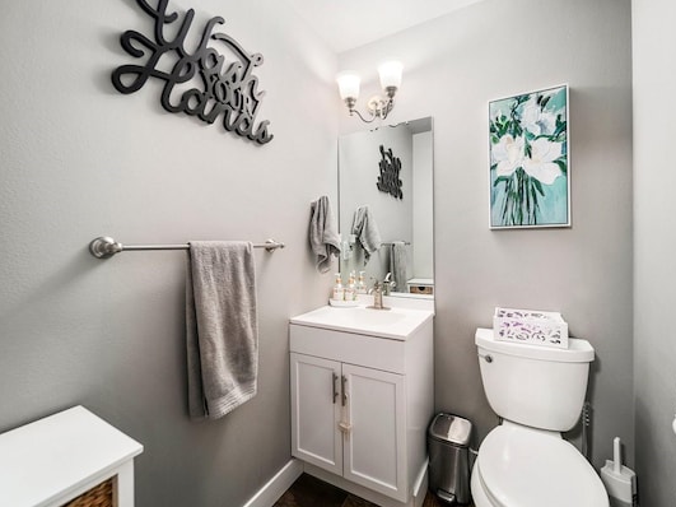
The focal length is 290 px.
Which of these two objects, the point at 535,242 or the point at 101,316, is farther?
the point at 535,242

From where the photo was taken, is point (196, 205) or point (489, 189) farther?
point (489, 189)

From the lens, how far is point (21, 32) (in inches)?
31.7

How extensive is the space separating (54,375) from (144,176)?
0.62 metres

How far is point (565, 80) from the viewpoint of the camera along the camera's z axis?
4.12 feet

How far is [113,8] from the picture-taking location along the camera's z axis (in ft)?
3.09

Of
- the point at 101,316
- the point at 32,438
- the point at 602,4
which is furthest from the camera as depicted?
the point at 602,4

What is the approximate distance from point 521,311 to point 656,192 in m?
0.70

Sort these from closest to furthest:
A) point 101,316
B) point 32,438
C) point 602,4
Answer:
1. point 32,438
2. point 101,316
3. point 602,4

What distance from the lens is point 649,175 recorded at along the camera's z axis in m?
0.98

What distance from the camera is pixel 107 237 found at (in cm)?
95

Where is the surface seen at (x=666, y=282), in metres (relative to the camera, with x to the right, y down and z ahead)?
(1.09, 0.09, 0.86)

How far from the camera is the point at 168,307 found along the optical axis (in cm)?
109

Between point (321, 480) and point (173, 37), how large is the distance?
82.6 inches

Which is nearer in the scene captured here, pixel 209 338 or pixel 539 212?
pixel 209 338

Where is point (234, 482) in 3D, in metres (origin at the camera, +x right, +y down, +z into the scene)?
(-0.43, 0.98, 1.31)

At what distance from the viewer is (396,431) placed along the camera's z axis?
1.28m

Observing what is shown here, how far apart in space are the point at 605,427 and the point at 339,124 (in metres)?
2.20

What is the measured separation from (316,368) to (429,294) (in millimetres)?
743

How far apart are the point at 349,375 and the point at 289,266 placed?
625mm

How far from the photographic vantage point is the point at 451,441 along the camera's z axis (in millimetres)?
1386

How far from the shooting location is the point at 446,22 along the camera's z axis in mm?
1557

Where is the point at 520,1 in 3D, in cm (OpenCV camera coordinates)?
(92, -127, 135)
